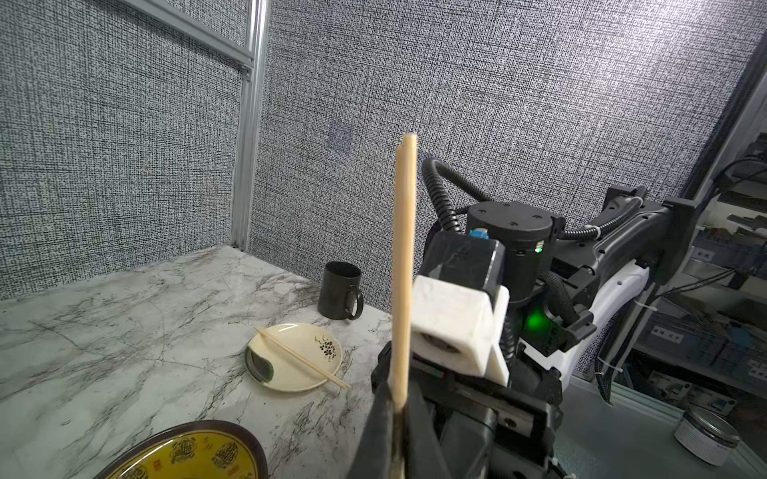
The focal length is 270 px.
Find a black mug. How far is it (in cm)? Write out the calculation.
Pixel: (339, 291)
Edges: (338, 319), (347, 263)
Apparent size = sqrt((347 - 338)^2 + (319 - 263)^2) = 57 px
Physical size: about 11.6 cm
Depth = focal length * physical size / apparent size = 270 * 11.6 / 57 = 54.9 cm
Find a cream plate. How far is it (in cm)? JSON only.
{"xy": [275, 368], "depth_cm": 39.8}
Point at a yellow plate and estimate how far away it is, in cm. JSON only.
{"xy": [201, 450], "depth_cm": 28.3}
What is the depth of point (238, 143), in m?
0.737
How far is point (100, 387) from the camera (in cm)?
31.8
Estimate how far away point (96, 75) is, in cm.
45.7
